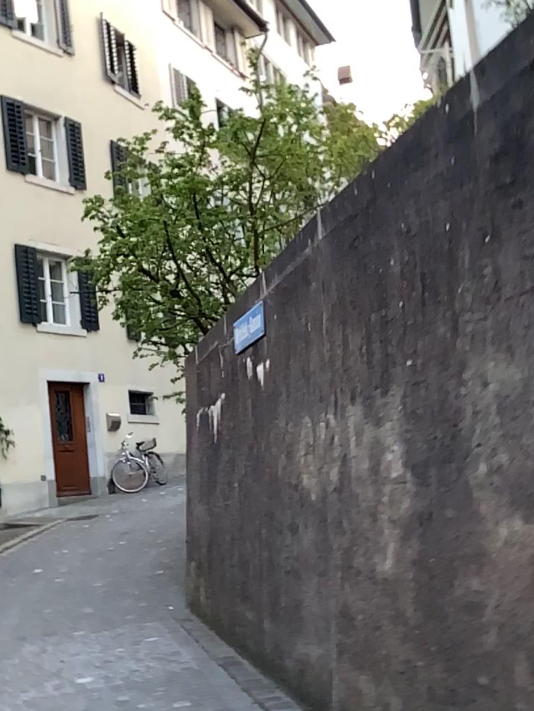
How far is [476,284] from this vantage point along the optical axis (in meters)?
3.72

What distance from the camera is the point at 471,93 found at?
12.4ft

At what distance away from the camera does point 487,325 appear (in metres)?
3.64

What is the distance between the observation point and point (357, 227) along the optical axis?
4.89 metres

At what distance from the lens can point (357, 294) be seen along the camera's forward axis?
487 cm

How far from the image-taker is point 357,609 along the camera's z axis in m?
4.76

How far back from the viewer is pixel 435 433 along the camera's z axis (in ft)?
13.2

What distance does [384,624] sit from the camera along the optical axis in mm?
4476
